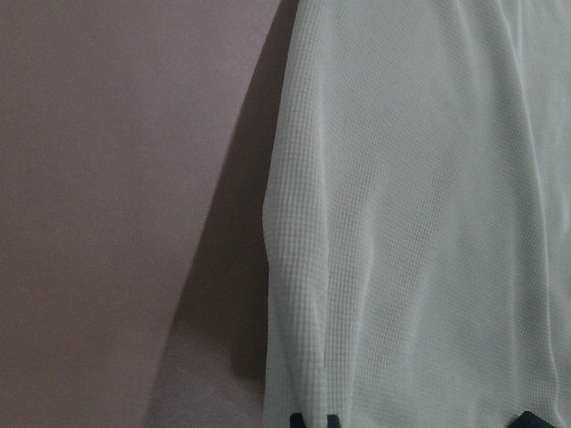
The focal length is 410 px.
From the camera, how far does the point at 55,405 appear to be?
15.1 cm

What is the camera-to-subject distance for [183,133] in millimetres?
181

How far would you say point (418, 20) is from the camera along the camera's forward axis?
0.26 metres

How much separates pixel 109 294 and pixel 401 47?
8.33 inches

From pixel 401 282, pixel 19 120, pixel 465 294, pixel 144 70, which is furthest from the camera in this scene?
pixel 465 294

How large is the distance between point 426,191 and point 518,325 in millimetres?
125

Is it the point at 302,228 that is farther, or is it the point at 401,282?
the point at 401,282

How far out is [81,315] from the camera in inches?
6.18

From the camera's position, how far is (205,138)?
0.19m

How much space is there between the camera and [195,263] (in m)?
0.18

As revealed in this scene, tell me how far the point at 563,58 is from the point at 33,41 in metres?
0.38

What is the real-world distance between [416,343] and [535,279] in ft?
0.42

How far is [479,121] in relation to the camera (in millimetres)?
283

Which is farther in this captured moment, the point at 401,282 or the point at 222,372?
the point at 401,282

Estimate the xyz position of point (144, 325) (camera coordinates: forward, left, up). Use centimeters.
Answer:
(16.8, 5.7, -4.4)

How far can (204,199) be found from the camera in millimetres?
184

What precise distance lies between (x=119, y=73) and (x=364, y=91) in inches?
5.10

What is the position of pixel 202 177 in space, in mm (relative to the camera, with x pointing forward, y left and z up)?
(184, 37, 17)

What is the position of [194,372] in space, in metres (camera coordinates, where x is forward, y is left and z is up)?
(0.177, 0.039, -0.066)

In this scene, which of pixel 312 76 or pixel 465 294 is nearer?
pixel 312 76

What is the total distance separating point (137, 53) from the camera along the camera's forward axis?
17.3cm

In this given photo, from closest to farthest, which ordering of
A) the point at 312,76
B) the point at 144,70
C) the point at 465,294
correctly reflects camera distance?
1. the point at 144,70
2. the point at 312,76
3. the point at 465,294

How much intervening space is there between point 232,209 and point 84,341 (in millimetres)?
80
